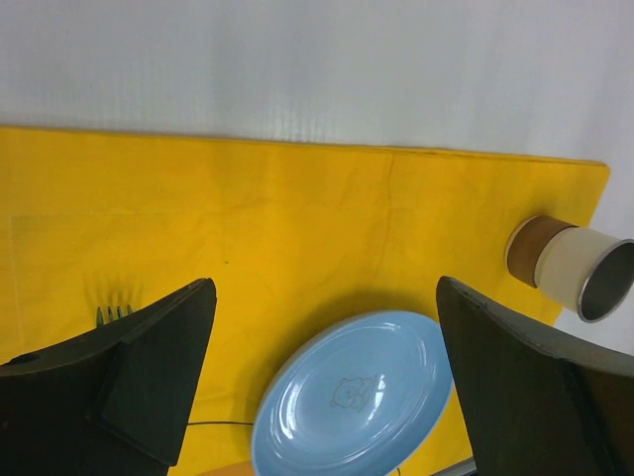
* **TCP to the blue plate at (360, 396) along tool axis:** 3.7 cm
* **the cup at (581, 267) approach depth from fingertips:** 9.9 cm
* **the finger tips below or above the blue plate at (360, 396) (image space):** above
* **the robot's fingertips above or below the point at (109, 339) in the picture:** above
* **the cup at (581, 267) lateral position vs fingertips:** 20.5 cm to the right
